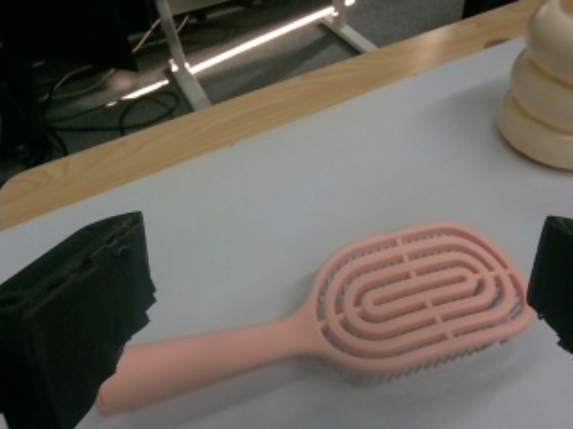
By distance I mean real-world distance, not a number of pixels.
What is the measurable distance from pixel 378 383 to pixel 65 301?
17.4 cm

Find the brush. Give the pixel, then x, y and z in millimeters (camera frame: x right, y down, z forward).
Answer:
[414,292], at (66, 40, 198)

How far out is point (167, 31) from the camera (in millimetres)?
1468

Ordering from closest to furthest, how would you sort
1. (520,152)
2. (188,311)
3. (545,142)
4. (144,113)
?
(188,311), (545,142), (520,152), (144,113)

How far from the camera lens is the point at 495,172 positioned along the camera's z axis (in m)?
0.286

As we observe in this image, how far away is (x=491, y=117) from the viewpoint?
1.078 ft

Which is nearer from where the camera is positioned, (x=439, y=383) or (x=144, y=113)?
(x=439, y=383)

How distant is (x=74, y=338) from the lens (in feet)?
0.215

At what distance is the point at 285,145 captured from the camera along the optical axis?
0.327 metres

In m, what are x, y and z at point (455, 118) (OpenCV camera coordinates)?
(0.147, -0.083, 0.331)

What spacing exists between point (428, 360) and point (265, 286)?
0.348 ft

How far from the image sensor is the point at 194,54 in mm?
1712

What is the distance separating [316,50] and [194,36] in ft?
1.948

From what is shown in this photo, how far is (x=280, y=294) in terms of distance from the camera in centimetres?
23.7

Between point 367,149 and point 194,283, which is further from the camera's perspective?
point 367,149

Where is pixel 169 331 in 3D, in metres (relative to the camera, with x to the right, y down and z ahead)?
(-0.068, 0.068, 0.228)

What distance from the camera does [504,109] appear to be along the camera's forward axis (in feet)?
0.978

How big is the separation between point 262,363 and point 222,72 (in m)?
1.572
